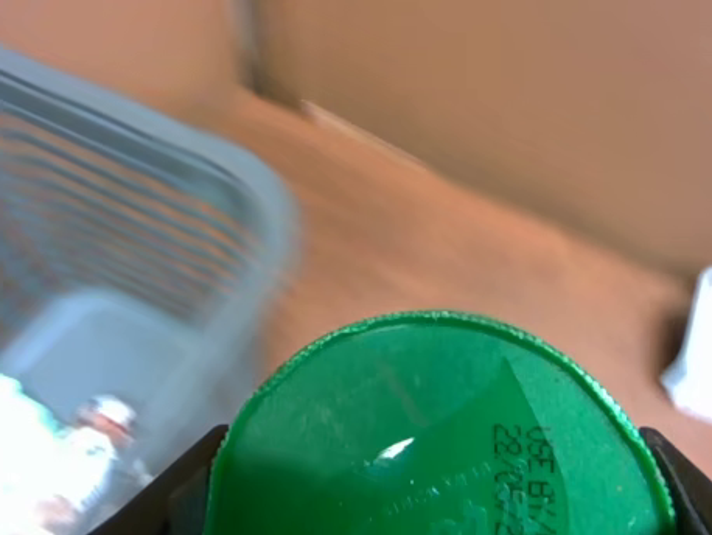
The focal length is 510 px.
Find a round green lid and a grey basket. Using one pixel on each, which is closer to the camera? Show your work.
Round green lid: pixel (429, 444), depth ≈ 7.1 cm
Grey basket: pixel (98, 223), depth ≈ 40.5 cm
Compare the depths: 7.1 < 40.5
Closer: round green lid
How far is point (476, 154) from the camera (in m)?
0.665
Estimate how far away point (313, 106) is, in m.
0.768
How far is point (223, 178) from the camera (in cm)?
28.7
